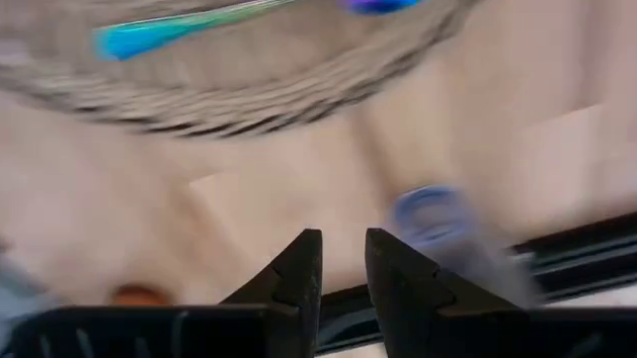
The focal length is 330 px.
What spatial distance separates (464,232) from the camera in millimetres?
260

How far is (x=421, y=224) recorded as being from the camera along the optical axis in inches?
9.85

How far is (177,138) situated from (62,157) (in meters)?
0.079

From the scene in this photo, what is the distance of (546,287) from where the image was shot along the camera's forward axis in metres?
0.283

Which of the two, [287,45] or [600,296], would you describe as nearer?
[287,45]

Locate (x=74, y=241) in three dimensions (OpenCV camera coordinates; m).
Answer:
(-0.191, 0.049, 0.252)

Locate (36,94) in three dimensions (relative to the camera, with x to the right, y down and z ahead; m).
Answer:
(-0.160, -0.048, 0.184)

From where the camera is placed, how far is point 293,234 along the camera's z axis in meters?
0.258

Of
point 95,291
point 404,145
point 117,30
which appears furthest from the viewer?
point 95,291

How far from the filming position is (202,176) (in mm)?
224

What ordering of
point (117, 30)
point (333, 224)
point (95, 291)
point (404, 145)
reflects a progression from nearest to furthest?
1. point (117, 30)
2. point (404, 145)
3. point (333, 224)
4. point (95, 291)

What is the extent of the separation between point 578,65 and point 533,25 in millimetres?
42

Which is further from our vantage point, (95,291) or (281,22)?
(95,291)

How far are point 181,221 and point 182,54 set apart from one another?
0.126 meters

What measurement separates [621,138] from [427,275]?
242mm

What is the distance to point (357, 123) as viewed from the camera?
20.7 centimetres

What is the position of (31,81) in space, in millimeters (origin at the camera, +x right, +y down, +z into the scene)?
(-158, -54, 178)

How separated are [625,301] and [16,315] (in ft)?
1.869

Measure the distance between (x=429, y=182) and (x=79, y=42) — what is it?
22.7cm

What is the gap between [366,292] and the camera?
0.979 ft

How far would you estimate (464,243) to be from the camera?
0.858 ft

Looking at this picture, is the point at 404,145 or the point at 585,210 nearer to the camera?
the point at 404,145

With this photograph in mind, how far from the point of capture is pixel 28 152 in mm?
207
